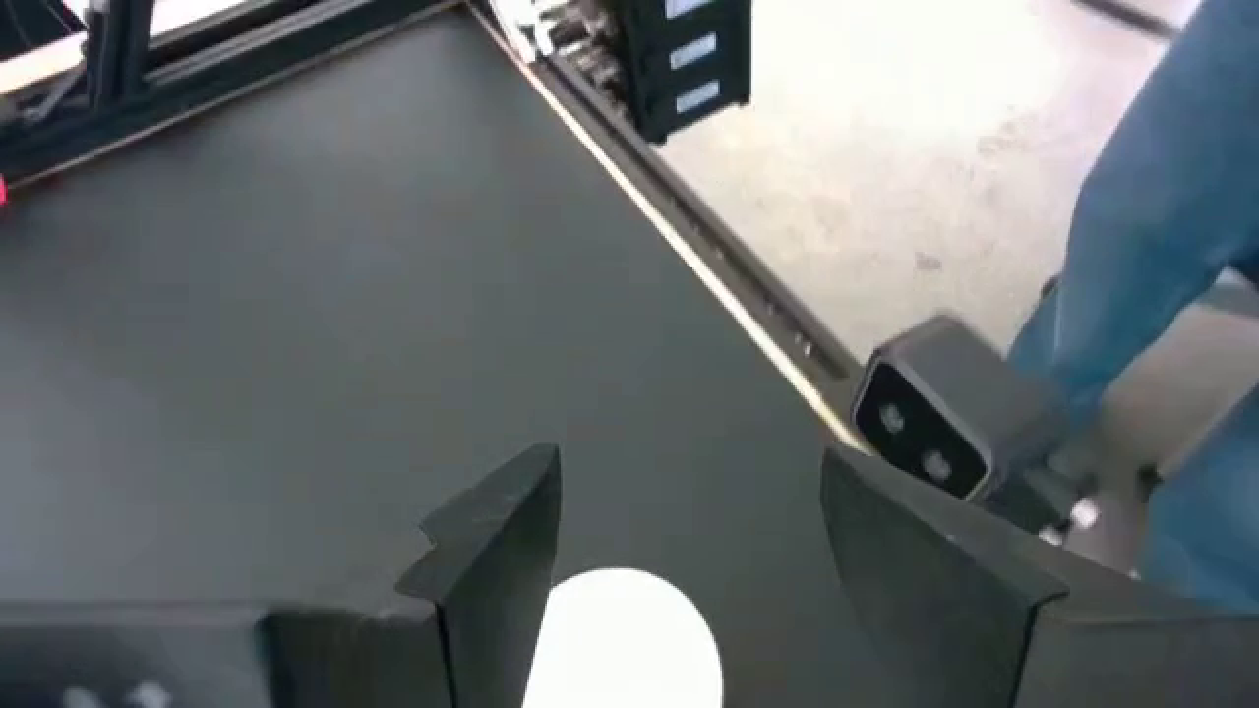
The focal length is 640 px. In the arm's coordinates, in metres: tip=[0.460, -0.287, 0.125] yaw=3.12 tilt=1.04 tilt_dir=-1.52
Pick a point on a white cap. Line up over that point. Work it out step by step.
White cap: at (624, 632)
Spot straight below the gripper: (712, 642)
Error right in the image ≈ -0.017 m
Error up in the image ≈ -0.015 m
Image right, in the arm's axes = (cos(yaw), sin(yaw)) = (cos(3.12), sin(3.12)) = (-1.000, 0.022)
Image up, in the arm's axes = (-sin(yaw), cos(yaw)) = (-0.022, -1.000)
Move = error right · image right + error up · image up = -0.017 · (-1.000, 0.022) + (-0.015) · (-0.022, -1.000) = (0.017, 0.015) m
Target = tip + move = (0.460, -0.287) + (0.017, 0.015) = (0.477, -0.272) m
Distance to move = √(0.017² + 0.015²) = 0.023 m
Already lined up (within 0.02 m)? 0.023 ≥ 0.02, so no
